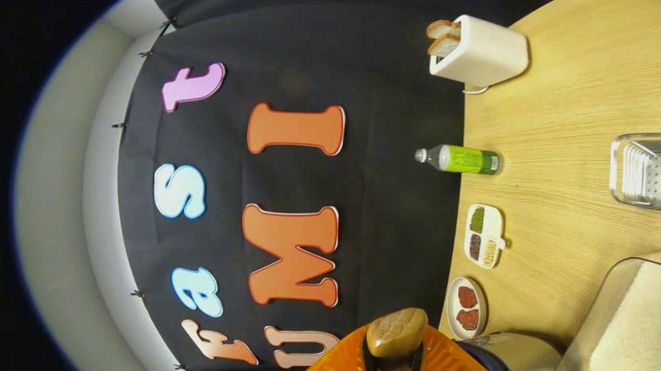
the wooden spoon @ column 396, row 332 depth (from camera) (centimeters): 9
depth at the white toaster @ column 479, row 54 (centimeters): 35
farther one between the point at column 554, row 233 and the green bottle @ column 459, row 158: green bottle @ column 459, row 158
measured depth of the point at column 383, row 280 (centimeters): 78
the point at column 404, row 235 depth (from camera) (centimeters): 77
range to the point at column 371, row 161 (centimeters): 75
